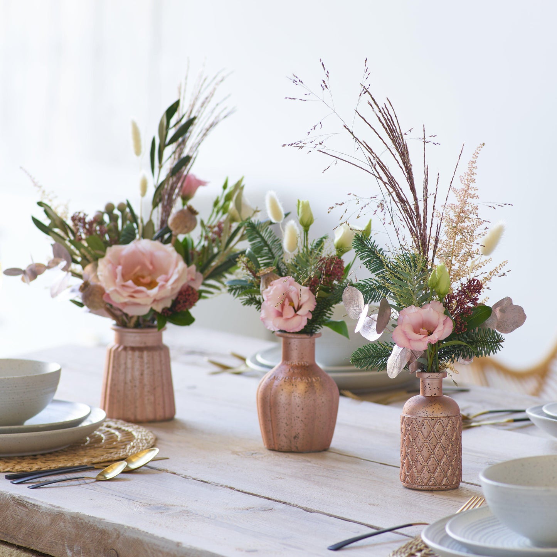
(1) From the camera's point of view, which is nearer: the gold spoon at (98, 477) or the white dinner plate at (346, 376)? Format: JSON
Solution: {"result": "gold spoon"}
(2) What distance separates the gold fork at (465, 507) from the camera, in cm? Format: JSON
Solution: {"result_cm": 113.6}
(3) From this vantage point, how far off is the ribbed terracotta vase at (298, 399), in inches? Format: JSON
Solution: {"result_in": 51.5}
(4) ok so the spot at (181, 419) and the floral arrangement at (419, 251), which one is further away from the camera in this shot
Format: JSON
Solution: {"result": "spot at (181, 419)"}
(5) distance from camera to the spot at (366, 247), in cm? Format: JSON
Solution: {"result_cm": 121.4}
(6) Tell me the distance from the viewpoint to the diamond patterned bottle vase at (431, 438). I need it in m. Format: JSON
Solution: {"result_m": 1.183}
